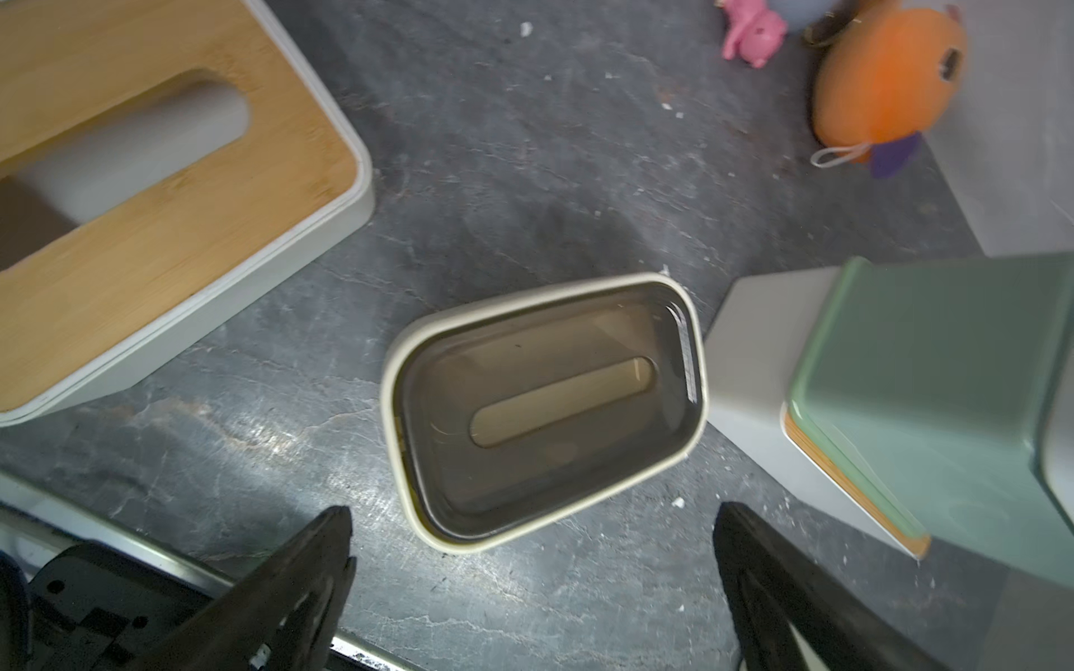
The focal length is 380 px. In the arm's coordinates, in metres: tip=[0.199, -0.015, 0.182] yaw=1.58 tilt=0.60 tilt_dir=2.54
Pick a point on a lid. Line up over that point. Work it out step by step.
Lid: at (542, 401)
Where the gripper would land: (460, 428)
Offset right in the picture: about 0.047 m
Offset up in the picture: about 0.010 m
Picture right, in the arm's axes = (cos(yaw), sin(yaw)) = (cos(1.58), sin(1.58)) = (-0.009, 1.000)
Picture up, in the arm's axes = (-sin(yaw), cos(yaw)) = (-1.000, -0.009)
Move = offset right * picture right + offset up * picture up = 0.047 * (-0.009, 1.000) + 0.010 * (-1.000, -0.009) = (-0.010, 0.047) m
New position = tip + move = (0.199, -0.015) + (-0.010, 0.047) = (0.189, 0.032) m
Distance to move = sqrt((-0.010)^2 + 0.047^2) = 0.048 m
Lined up to begin with (within 0.02 m)? 0.048 >= 0.02, so no
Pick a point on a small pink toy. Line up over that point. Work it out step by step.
Small pink toy: at (755, 24)
Where the gripper would land: (460, 428)
Offset right in the picture: about 0.257 m
Offset up in the picture: about 0.293 m
Picture right, in the arm's axes = (cos(yaw), sin(yaw)) = (cos(1.58), sin(1.58)) = (-0.009, 1.000)
Picture up, in the arm's axes = (-sin(yaw), cos(yaw)) = (-1.000, -0.009)
Move = offset right * picture right + offset up * picture up = 0.257 * (-0.009, 1.000) + 0.293 * (-1.000, -0.009) = (-0.295, 0.254) m
New position = tip + move = (0.199, -0.015) + (-0.295, 0.254) = (-0.096, 0.239) m
Distance to move = sqrt((-0.295)^2 + 0.254^2) = 0.389 m
Lined up to begin with (within 0.02 m)? 0.389 >= 0.02, so no
